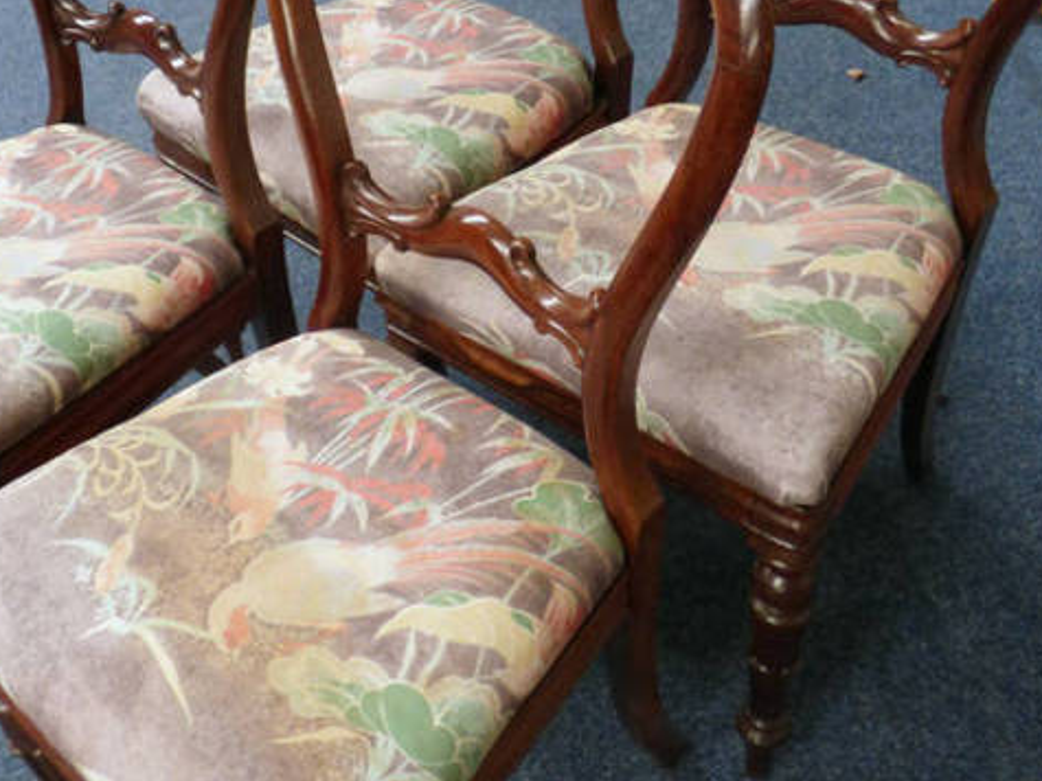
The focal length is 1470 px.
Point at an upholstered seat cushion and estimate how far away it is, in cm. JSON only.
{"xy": [281, 621], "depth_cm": 97.5}
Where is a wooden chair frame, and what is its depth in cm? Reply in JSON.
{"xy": [589, 327], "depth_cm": 99.5}
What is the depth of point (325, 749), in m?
0.909
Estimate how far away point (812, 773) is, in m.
1.329
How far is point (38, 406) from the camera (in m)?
1.198
